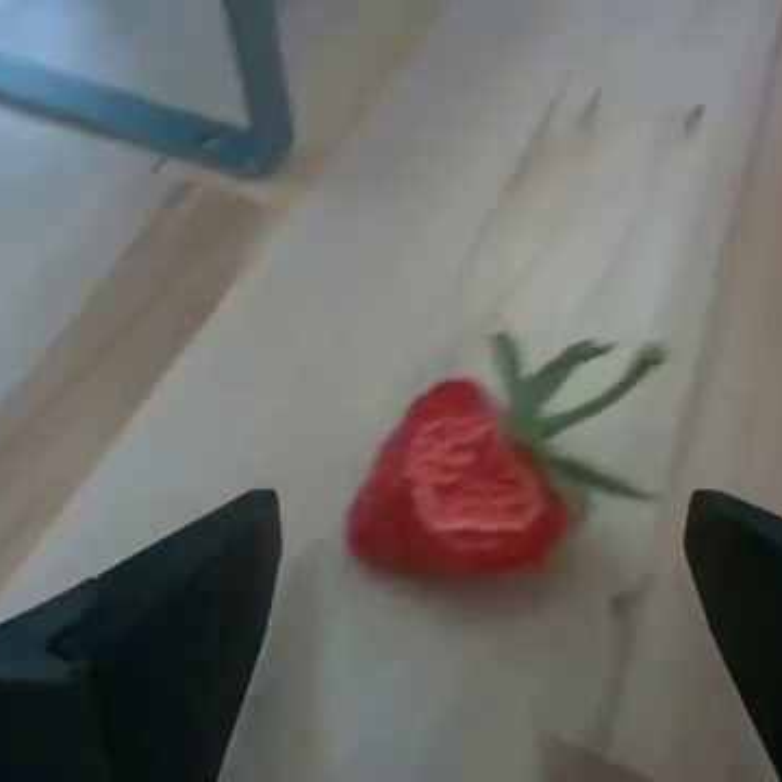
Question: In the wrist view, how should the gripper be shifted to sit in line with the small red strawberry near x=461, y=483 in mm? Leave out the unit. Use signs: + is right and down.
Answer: (-6, -6)

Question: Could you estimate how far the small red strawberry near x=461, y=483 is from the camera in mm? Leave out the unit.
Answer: 108

